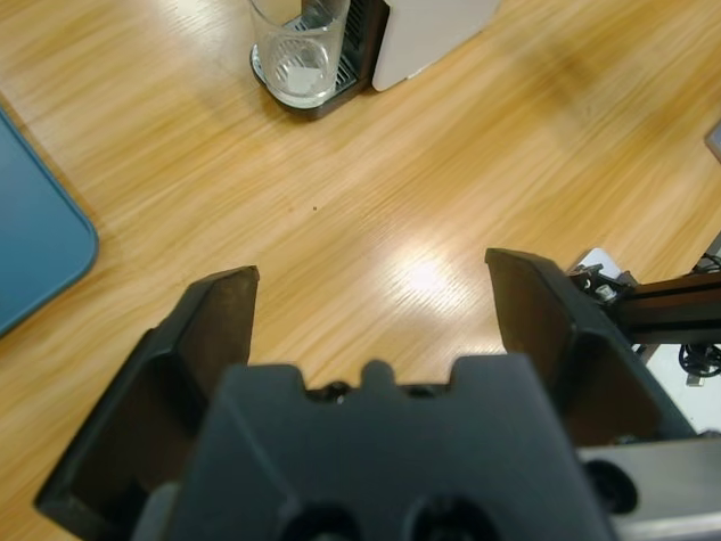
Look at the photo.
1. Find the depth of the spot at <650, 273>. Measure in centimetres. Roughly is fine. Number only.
38
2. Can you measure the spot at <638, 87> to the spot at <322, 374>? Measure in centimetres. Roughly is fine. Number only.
52
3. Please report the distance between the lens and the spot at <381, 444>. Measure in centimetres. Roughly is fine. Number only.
5
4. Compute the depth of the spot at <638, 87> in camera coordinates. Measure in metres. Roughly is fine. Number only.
0.43
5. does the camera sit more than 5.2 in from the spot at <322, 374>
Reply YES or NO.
YES
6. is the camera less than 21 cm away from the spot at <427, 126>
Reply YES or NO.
NO
